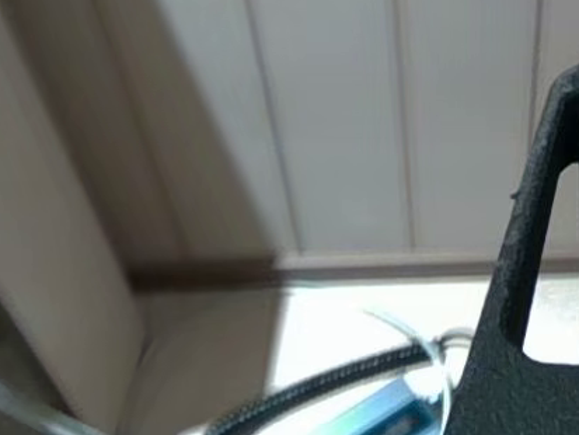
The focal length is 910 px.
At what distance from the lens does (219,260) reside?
3.369 feet

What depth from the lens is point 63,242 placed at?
0.842 metres

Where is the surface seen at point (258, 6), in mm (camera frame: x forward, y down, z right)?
(743, -169, -24)

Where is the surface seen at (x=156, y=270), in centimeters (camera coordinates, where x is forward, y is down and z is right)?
(104.1, 5.2, -13.3)

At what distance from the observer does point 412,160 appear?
33.72 inches

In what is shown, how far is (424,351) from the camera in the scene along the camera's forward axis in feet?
3.031

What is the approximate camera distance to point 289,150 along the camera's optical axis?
2.867 feet

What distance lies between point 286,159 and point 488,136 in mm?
194

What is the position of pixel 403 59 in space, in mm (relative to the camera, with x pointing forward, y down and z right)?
(760, -133, 94)

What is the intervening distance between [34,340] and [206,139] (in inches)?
8.90

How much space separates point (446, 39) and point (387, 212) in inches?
9.42

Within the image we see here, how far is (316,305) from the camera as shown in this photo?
0.992 m

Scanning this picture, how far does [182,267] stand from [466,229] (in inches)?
12.09

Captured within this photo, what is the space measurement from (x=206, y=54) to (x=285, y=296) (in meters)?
0.312

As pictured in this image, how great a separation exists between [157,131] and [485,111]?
30.0cm

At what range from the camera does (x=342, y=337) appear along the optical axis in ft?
3.151

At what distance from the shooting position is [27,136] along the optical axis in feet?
2.572

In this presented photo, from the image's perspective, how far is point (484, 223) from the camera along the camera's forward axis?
0.914m
